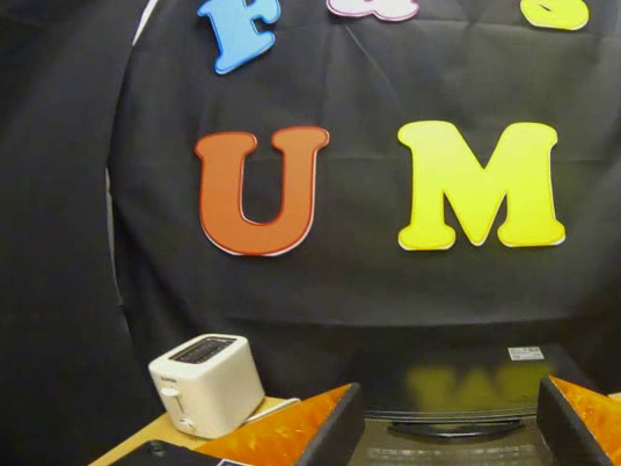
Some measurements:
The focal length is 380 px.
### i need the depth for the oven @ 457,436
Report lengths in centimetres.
28.4 centimetres

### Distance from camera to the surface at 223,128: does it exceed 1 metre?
No

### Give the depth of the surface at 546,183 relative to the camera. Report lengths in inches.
24.1 inches

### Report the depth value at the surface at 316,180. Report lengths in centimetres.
75.3 centimetres

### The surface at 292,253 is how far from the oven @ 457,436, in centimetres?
52.0 centimetres

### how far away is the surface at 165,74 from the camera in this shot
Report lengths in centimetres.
83.6 centimetres

